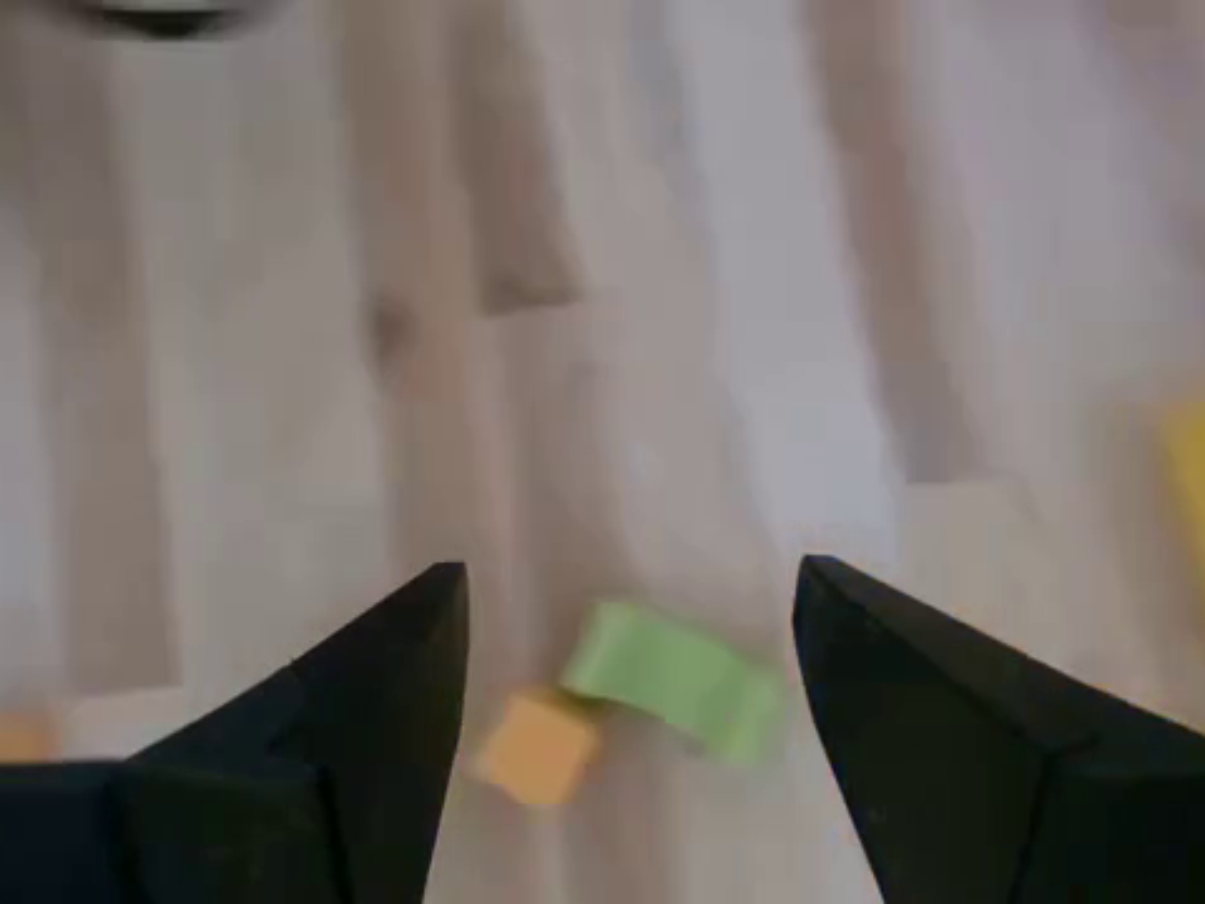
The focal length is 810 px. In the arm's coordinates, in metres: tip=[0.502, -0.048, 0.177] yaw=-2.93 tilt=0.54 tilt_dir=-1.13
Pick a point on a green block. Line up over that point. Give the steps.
Green block: pixel (653, 666)
Where the gripper would land: (659, 593)
Gap right in the image ≈ -0.002 m
Gap up in the image ≈ -0.024 m
Image right, in the arm's axes = (cos(yaw), sin(yaw)) = (cos(-2.93), sin(-2.93)) = (-0.978, -0.210)
Image up, in the arm's axes = (-sin(yaw), cos(yaw)) = (0.210, -0.978)
Move = gap right × image right + gap up × image up = -0.002 × (-0.978, -0.210) + (-0.024) × (0.210, -0.978) = (-0.003, 0.024) m
Goal = tip + move = (0.502, -0.048) + (-0.003, 0.024) = (0.499, -0.024) m
Length of the move = √((-0.003)² + 0.024²) = 0.024 m
Lined up before the move (within 0.02 m)? 0.024 ≥ 0.02, so no
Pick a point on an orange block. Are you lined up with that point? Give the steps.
Orange block: pixel (540, 744)
Where the gripper would land: (659, 593)
Gap right in the image ≈ -0.037 m
Gap up in the image ≈ -0.046 m
Image right, in the arm's axes = (cos(yaw), sin(yaw)) = (cos(-2.93), sin(-2.93)) = (-0.978, -0.210)
Image up, in the arm's axes = (-sin(yaw), cos(yaw)) = (0.210, -0.978)
Move = gap right × image right + gap up × image up = -0.037 × (-0.978, -0.210) + (-0.046) × (0.210, -0.978) = (0.027, 0.053) m
Goal = tip + move = (0.502, -0.048) + (0.027, 0.053) = (0.529, 0.005) m
Length of the move = √(0.027² + 0.053²) = 0.059 m
Lined up (within 0.02 m)? 0.059 ≥ 0.02, so no
